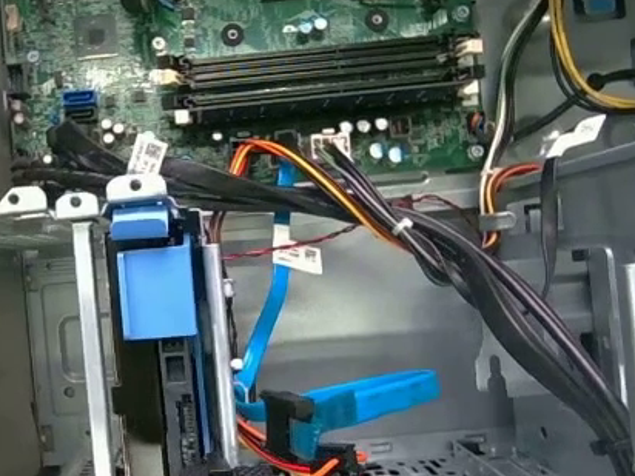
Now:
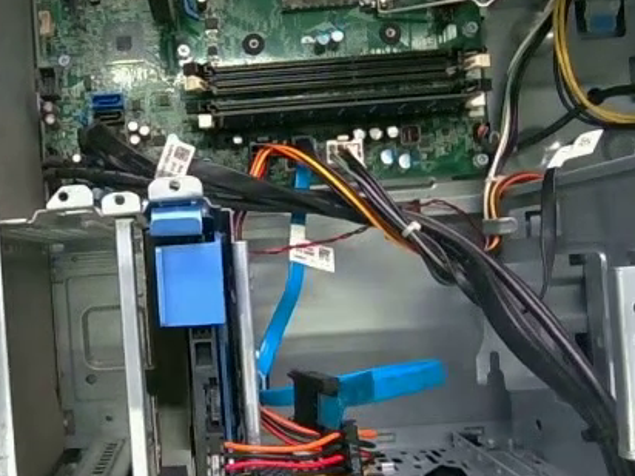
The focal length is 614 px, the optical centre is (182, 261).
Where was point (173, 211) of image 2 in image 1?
[136, 213]
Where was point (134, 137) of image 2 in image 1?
[108, 136]
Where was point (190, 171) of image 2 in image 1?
[163, 170]
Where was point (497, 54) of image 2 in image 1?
[490, 39]
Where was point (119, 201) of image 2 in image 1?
[75, 202]
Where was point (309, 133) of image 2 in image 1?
[292, 127]
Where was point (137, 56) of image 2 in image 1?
[111, 50]
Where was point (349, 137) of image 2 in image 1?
[335, 131]
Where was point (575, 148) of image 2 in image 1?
[576, 136]
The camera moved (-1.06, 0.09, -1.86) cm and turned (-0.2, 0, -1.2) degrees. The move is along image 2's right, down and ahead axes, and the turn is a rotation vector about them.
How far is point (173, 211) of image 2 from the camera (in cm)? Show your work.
In image 1: (136, 213)
Lens distortion: small
With the camera's turn undone = (136, 213) rotated by (0.2, 0, 1.2) degrees = (137, 210)
Parallax in x = 137 − 173 = -36 px
Pixels from centre = 137 − 182 = -45 px
Depth = (focal length × move right − pixels from centre × move ahead) ÷ parallax = (614 × (-1.06) − (-45) × (-1.86)) ÷ (-36) = (-650.84 − 83.7) ÷ (-36) = -734.54 ÷ (-36) = 20.4 cm
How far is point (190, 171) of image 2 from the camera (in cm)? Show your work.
In image 1: (163, 170)
Lens distortion: small
With the camera's turn undone = (163, 170) rotated by (0.2, 0, 1.2) degrees = (165, 167)
Parallax in x = 165 − 190 = -25 px
Pixels from centre = 165 − 182 = -17 px
Depth = (focal length × move right − pixels from centre × move ahead) ÷ parallax = (614 × (-1.06) − (-17) × (-1.86)) ÷ (-25) = (-650.84 − 31.62) ÷ (-25) = -682.46 ÷ (-25) = 27.3 cm
